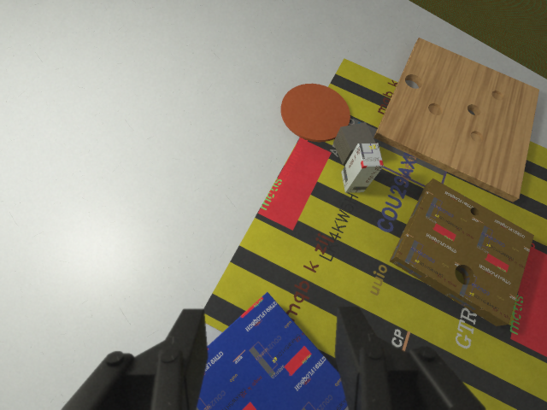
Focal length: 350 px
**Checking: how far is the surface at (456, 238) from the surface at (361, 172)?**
127mm

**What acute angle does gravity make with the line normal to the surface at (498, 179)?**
0 deg

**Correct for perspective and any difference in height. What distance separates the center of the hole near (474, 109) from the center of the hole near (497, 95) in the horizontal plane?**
51mm

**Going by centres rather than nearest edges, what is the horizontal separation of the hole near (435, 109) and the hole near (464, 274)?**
220mm

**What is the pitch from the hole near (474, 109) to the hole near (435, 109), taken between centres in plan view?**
55mm

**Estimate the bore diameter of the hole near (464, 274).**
21mm

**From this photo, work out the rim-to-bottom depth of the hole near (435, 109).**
4mm

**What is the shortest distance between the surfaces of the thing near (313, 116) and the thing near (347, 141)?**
4mm

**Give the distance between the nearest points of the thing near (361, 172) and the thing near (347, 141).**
10mm

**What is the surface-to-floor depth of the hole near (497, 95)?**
4mm

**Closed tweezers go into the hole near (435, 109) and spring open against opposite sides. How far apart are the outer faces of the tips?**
19mm

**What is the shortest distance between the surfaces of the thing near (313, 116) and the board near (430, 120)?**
36mm

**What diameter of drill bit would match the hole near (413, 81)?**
25mm

